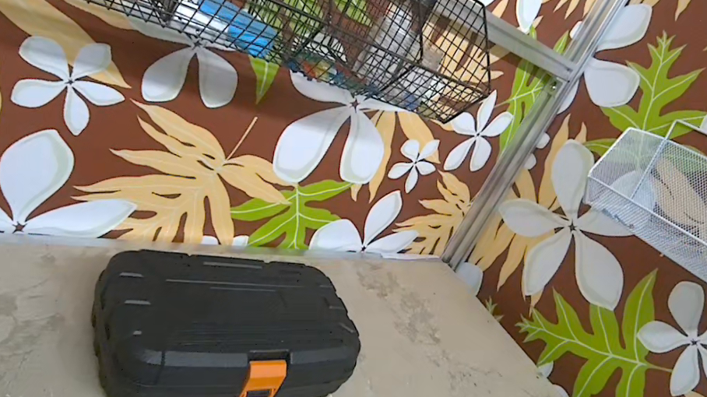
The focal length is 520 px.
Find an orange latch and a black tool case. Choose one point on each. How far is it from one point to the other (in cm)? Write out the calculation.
Orange latch: pixel (265, 377), depth ~ 44.7 cm
Black tool case: pixel (198, 322), depth ~ 43.4 cm
Gap in the image plane ~ 7.2 cm
Depth gap = 44.7 - 43.4 = 1.3 cm
Total distance = sqrt(gap in the image plane**2 + depth gap**2) = sqrt(7.2**2 + 1.3**2) = 7.3 cm
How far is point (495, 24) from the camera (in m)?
0.69
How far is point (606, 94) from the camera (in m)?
0.82
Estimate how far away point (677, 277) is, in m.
0.72
